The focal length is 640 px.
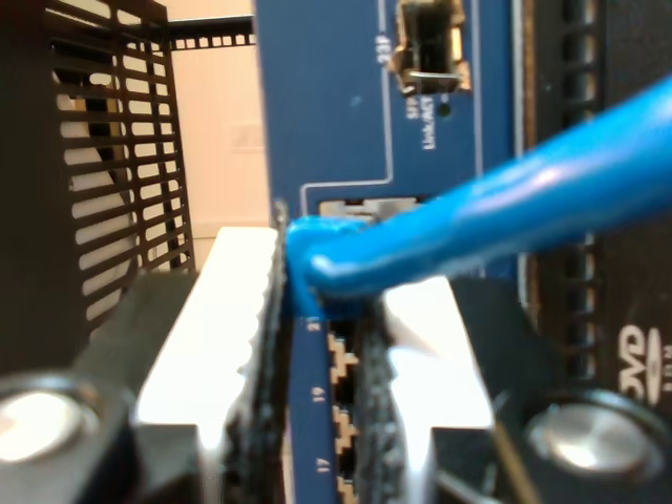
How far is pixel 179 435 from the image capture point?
64mm

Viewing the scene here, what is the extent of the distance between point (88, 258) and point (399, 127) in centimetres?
29.6

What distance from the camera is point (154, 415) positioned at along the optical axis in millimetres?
66

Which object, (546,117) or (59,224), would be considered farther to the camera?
(59,224)

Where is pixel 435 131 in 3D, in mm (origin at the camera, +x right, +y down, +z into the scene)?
(16, -21, 112)

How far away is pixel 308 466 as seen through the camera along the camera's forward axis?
129mm

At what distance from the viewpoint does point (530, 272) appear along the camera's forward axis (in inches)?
4.37

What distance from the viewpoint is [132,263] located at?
16.59 inches

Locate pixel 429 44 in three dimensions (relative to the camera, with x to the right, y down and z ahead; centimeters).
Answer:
(1.5, -3.5, 10.9)

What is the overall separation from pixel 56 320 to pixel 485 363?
308mm

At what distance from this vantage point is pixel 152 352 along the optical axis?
76 mm

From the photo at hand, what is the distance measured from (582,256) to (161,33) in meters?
0.46

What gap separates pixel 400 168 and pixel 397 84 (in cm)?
1.4

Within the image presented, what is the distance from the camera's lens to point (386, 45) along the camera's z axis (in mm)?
110

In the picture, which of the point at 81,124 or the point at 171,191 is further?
the point at 171,191

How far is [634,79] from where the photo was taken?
99 mm

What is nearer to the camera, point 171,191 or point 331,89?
point 331,89

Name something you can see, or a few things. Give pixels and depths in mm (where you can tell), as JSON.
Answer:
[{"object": "cable", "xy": [441, 236]}, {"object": "network switch", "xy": [337, 117], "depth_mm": 113}]
